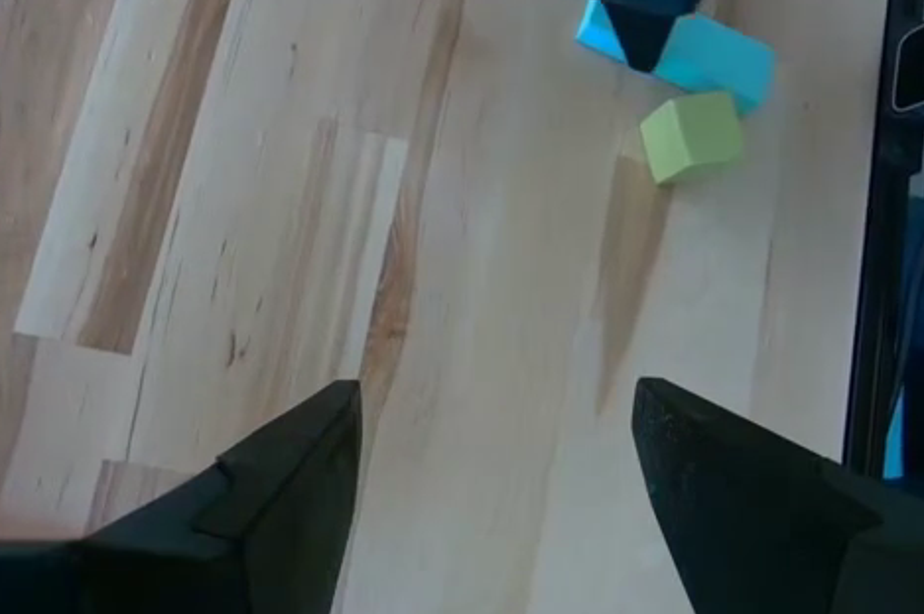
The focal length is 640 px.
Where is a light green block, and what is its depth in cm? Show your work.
Position in the image: (690, 130)
Opposite edges: (682, 96), (700, 169)
Size in the image = √((700 − 682)² + (169 − 96)²) = 75 px
Actual size ≈ 3.2 cm
Distance from the camera = focal length × actual size ÷ size in the image = 640 × 3.2 ÷ 75 = 27.3 cm
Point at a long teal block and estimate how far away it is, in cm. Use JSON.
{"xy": [716, 60], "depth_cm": 29.8}
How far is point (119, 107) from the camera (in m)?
0.261
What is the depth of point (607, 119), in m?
0.301
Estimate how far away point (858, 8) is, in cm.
33.5
